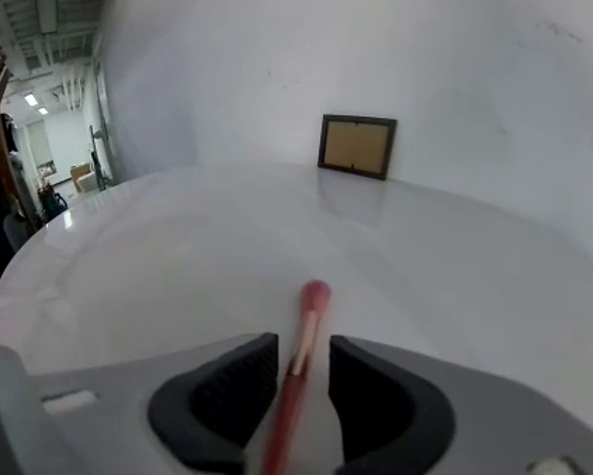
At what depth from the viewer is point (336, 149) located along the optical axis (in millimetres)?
447

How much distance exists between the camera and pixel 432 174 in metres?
0.357

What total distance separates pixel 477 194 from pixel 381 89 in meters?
0.276

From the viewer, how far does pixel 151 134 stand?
1170 mm

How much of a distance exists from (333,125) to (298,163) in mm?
150

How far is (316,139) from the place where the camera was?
0.483 m

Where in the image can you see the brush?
[292,377]

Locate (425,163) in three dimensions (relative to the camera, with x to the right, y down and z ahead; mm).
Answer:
(250, -143, 357)

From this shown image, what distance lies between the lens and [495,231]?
0.233 metres

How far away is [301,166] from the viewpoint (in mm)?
524

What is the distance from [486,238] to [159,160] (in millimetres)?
1639

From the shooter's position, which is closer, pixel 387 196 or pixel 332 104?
pixel 387 196

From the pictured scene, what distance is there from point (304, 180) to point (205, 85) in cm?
61.0

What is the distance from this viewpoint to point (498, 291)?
0.149m

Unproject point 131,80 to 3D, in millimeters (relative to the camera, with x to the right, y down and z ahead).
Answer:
(-1257, -1162, 1125)

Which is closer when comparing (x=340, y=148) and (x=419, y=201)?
(x=419, y=201)

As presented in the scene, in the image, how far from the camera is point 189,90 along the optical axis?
2.362ft

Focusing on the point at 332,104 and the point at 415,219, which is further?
the point at 332,104
